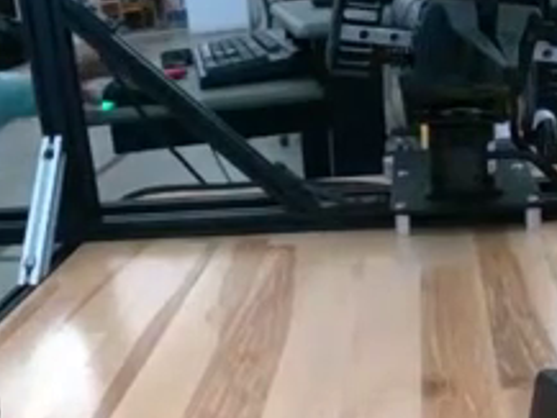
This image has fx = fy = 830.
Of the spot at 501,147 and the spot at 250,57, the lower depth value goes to the spot at 501,147.
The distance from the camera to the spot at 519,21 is 55 centimetres.
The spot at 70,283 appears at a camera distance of 70 centimetres.
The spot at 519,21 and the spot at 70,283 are 40 centimetres apart.
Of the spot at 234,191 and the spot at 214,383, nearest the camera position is the spot at 214,383.
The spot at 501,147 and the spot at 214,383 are 38 centimetres apart.
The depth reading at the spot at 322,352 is 54 centimetres.
